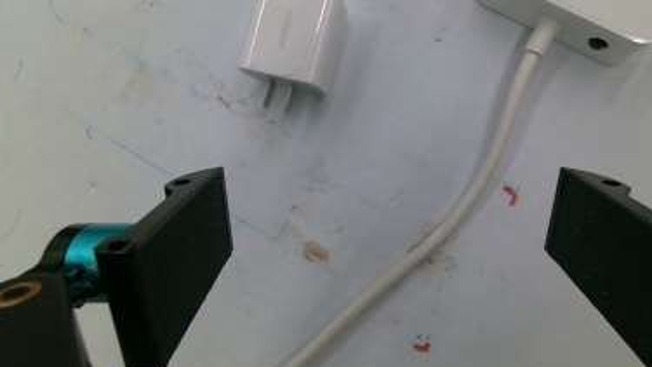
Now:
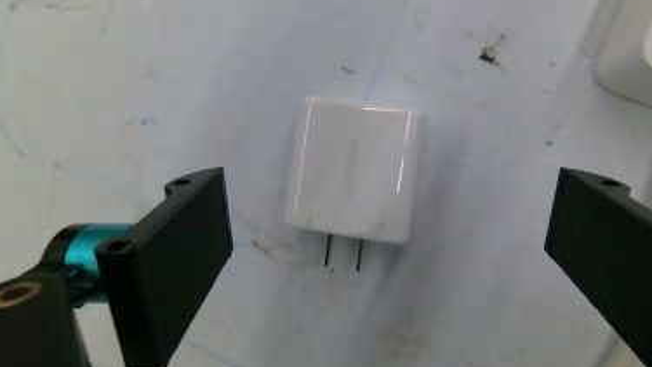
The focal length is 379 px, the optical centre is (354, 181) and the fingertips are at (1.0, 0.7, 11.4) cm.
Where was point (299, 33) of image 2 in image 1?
out of view
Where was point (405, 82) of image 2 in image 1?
out of view
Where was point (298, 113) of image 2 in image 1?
out of view
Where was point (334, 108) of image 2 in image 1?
out of view
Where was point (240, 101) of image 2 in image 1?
out of view
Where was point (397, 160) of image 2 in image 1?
[315, 23]
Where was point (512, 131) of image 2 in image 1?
[412, 29]
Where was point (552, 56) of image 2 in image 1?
out of view
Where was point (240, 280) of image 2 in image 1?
[205, 125]
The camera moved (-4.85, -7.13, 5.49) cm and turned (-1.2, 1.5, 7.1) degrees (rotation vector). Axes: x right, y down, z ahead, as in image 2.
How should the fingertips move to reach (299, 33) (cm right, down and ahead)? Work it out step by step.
In image 1: out of view, so can't triangulate
Estimated depth ≈ 16.2 cm
Right of the camera = (x - centre x) × depth / focal length = (299 - 354) × 16.2 / 379 = -2.4 cm
Down from the camera = (y - centre y) × depth / focal length = (33 - 181) × 16.2 / 379 = -6.3 cm
Offset = (right, down, depth) - fingertips = (-2.4, -6.3, 16.2) - (1.0, 0.7, 11.4) = (-3.4, -7.0, 4.8) cm
Would closing now pinch that exact spot? no
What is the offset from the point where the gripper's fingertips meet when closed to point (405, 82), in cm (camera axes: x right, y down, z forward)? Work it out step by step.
In image 1: out of view, so can't triangulate
Estimated depth ≈ 15.8 cm
Right of the camera = (x - centre x) × depth / focal length = (405 - 354) × 15.8 / 379 = 2.1 cm
Down from the camera = (y - centre y) × depth / focal length = (82 - 181) × 15.8 / 379 = -4.1 cm
Offset = (right, down, depth) - fingertips = (2.1, -4.1, 15.8) - (1.0, 0.7, 11.4) = (1.1, -4.8, 4.4) cm
Would closing now pinch that exact spot? no
